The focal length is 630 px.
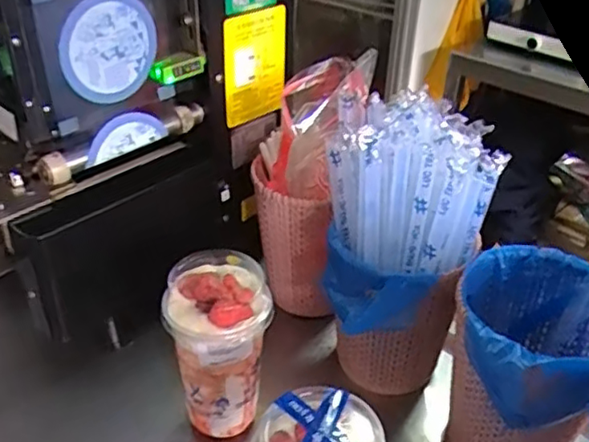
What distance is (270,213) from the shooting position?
66.9cm

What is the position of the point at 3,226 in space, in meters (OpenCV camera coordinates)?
(-0.266, 0.005, 0.572)

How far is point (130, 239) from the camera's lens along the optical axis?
68.7 centimetres

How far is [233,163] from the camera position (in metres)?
0.710

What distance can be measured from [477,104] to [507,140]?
0.458 feet

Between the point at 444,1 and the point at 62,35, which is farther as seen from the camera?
the point at 444,1

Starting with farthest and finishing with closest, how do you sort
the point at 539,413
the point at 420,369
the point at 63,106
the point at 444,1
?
the point at 444,1 → the point at 420,369 → the point at 63,106 → the point at 539,413

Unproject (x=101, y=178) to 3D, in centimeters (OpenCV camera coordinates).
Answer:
(-20.0, -4.4, 65.1)

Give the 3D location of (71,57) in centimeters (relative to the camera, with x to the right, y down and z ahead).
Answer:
(-18.8, -13.8, 52.8)

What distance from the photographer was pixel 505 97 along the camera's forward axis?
6.298ft

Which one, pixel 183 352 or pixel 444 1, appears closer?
pixel 183 352

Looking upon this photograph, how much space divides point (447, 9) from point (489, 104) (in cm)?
36.5

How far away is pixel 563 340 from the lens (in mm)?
563

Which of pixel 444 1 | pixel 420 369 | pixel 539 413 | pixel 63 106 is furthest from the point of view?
pixel 444 1

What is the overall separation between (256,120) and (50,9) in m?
0.264

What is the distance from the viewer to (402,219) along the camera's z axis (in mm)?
548

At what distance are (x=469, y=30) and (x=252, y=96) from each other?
1.255 metres

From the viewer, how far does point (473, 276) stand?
57.3cm

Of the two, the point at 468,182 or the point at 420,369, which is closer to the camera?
the point at 468,182

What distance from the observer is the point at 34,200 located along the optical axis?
0.599m

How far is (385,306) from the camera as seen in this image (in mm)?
548

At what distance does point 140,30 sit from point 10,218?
210 millimetres

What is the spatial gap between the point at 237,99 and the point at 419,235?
260 millimetres
